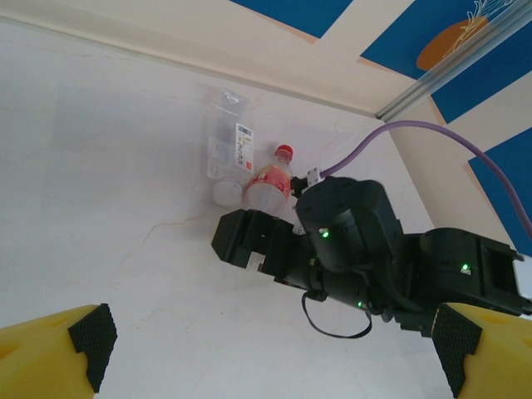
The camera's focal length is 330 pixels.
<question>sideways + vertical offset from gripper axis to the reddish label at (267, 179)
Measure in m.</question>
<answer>Aligning the claw with the reddish label at (267, 179) in the gripper frame takes 0.003 meters left and 0.111 meters down.</answer>
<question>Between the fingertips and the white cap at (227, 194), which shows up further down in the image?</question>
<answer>The fingertips are further down in the image.</answer>
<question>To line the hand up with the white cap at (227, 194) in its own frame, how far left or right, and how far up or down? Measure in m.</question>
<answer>The alignment correction needed for the white cap at (227, 194) in the tool frame is 0.058 meters left and 0.119 meters down.</answer>
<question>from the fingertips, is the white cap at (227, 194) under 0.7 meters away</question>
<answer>yes</answer>
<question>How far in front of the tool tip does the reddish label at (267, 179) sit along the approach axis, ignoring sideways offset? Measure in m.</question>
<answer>The reddish label at (267, 179): 0.380 meters.</answer>
